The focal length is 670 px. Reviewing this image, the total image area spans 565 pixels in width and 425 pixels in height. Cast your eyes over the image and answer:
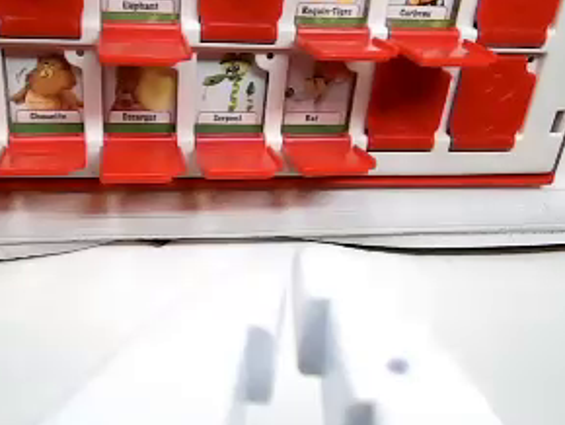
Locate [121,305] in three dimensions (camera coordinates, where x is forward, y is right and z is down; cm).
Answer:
(24.7, -6.0, 3.5)

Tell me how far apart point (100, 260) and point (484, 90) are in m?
0.155

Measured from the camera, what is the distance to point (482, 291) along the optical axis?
284mm

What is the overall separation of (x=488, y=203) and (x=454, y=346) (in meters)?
0.058

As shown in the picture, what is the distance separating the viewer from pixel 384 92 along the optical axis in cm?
24.6

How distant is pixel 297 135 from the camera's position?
0.252m

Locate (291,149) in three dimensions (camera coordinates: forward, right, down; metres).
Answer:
(0.244, 0.003, -0.023)

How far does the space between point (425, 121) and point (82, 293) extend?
0.466 feet

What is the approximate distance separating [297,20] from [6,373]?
6.31 inches

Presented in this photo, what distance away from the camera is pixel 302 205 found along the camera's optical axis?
260 mm

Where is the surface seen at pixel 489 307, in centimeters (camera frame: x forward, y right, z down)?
(28.2, 8.3, 3.8)

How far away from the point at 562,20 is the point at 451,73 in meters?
0.041

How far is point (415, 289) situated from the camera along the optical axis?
0.910 ft

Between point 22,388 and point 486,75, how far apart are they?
0.200 meters

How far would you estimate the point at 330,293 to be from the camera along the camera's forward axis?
0.092 metres

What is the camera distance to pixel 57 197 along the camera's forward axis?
238 mm

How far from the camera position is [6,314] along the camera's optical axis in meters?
0.238

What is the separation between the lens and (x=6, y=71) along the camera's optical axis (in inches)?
8.48
